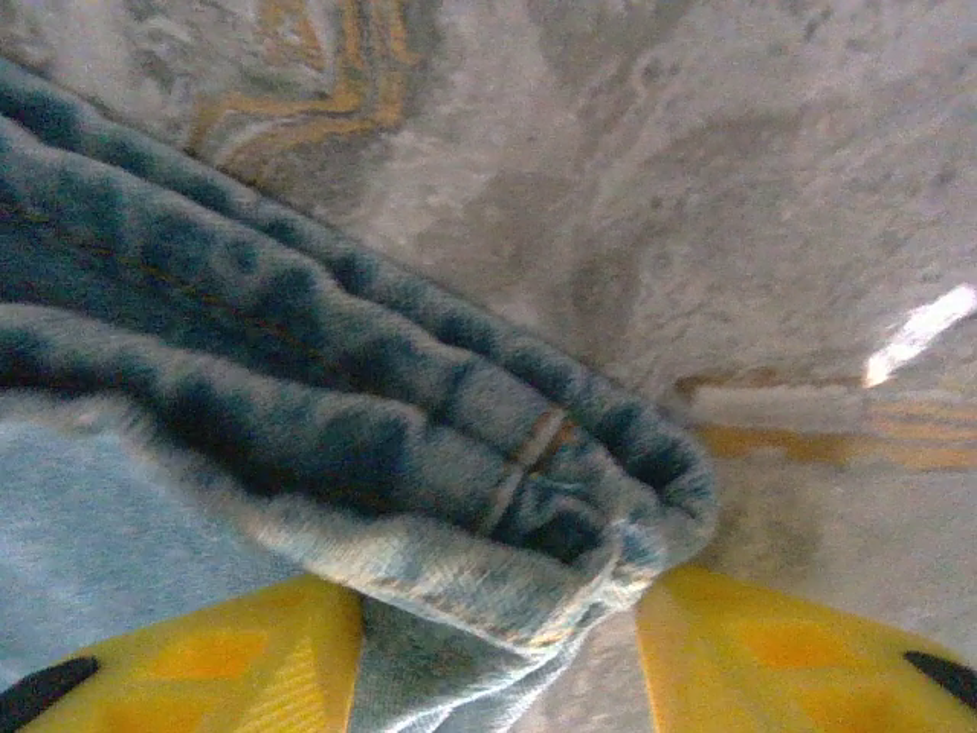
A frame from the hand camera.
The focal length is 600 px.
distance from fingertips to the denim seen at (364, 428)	3.8 cm
